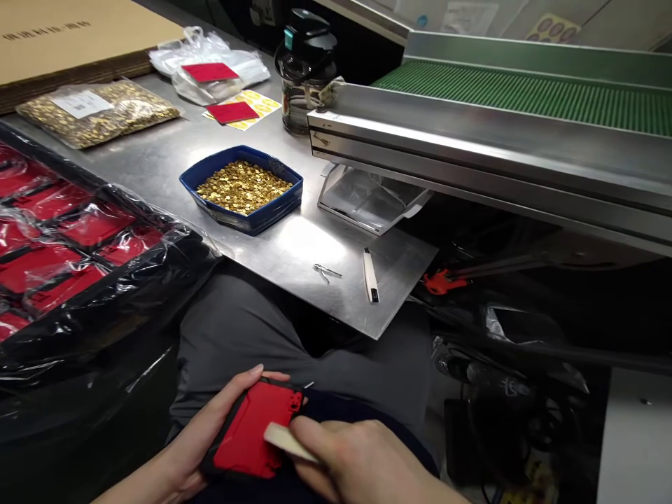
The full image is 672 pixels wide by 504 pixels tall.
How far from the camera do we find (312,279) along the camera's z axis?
39.9cm

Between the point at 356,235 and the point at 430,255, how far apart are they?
6.73 inches

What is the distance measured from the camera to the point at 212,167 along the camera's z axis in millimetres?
386

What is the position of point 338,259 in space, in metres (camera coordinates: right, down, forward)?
(0.005, 0.020, 0.428)

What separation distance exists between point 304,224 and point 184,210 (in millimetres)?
230

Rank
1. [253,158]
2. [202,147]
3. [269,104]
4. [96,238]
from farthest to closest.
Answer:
[269,104] > [202,147] > [253,158] > [96,238]

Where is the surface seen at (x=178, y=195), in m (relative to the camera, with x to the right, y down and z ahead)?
(-0.305, -0.145, 0.413)

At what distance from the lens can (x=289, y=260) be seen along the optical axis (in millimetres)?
408

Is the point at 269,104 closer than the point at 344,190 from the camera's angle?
No

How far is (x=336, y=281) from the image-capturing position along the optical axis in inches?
15.93

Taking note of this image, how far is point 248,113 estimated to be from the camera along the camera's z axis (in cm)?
52.3

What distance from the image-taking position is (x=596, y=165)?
0.23m

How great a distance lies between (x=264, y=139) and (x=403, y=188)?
1.194 ft

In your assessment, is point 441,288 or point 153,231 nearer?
point 153,231

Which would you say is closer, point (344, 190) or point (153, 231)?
point (153, 231)

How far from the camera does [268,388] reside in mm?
265

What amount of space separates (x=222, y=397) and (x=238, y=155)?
48.6 centimetres

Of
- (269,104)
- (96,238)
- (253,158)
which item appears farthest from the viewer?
(269,104)

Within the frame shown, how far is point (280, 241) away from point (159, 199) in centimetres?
25.0

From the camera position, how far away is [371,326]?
38.7cm

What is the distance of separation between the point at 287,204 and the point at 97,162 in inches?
15.38

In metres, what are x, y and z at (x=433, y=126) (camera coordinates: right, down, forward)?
(0.127, -0.216, 0.284)

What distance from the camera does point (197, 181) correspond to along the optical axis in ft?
1.22
